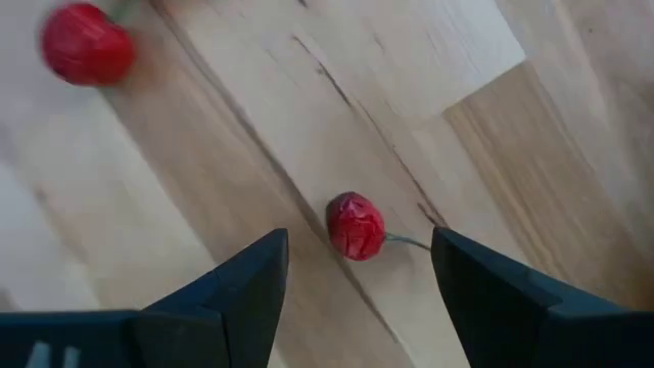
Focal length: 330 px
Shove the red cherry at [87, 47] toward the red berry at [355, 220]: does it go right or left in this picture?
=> right
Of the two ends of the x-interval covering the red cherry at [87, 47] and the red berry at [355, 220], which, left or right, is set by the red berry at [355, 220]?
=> right
